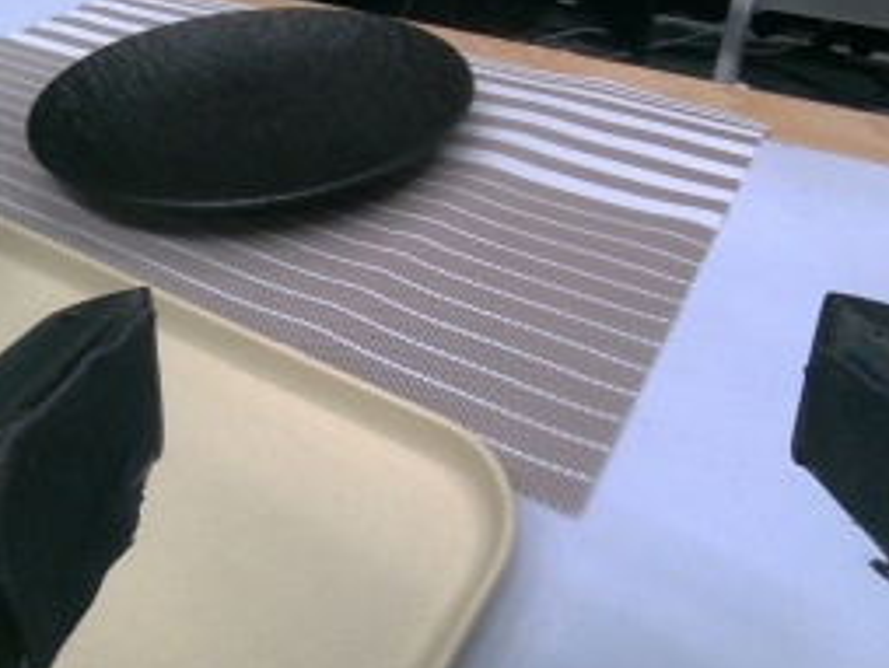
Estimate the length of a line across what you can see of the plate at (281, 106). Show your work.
Physical size ~ 20.2 cm
Edges: (28, 127), (471, 93)
Size in pixels = sqrt((471 - 28)**2 + (127 - 93)**2) = 444 px
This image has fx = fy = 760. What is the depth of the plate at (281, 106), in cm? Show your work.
Distance from the camera = focal length * physical size / size in pixels = 760 * 20.2 / 444 = 34.6 cm
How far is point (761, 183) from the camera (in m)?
0.329
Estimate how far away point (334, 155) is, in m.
0.337
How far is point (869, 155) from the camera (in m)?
0.379
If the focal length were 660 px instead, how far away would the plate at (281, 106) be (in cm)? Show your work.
Distance from the camera = focal length * physical size / size in pixels = 660 * 20.2 / 444 = 30.0 cm
